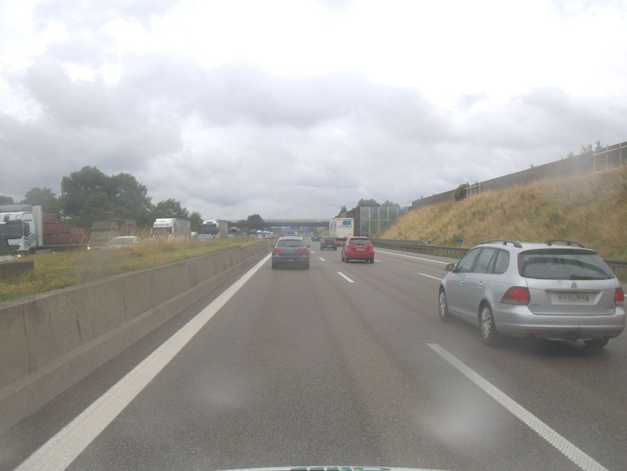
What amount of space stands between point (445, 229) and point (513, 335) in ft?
224

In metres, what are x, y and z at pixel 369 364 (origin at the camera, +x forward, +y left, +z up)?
(7.65, -0.68, -1.47)

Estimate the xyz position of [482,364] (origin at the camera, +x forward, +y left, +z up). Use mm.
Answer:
(7702, -2052, -1488)

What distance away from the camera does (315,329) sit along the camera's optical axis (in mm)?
10408

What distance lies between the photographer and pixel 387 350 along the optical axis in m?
8.71

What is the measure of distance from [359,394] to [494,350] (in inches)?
123

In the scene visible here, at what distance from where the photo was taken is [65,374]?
6.14 metres

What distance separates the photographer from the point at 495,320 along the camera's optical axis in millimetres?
8865

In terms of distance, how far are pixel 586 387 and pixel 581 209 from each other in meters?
39.5

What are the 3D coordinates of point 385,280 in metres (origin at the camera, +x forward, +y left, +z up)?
(22.06, -2.49, -1.49)

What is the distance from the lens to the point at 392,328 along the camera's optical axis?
10732mm

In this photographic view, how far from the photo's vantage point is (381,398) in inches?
239

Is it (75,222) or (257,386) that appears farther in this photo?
(75,222)

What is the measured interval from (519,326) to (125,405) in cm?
490

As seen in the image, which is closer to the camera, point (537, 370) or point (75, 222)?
point (537, 370)

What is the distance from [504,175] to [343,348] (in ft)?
232

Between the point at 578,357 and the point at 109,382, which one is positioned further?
the point at 578,357

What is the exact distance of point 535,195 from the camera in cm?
5768

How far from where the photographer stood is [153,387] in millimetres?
6340

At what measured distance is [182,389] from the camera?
20.7ft

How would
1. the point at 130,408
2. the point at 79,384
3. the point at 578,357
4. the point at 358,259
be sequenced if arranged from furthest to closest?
the point at 358,259
the point at 578,357
the point at 79,384
the point at 130,408

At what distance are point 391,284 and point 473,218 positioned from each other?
49403 mm

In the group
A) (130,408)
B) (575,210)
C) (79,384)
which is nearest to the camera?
(130,408)
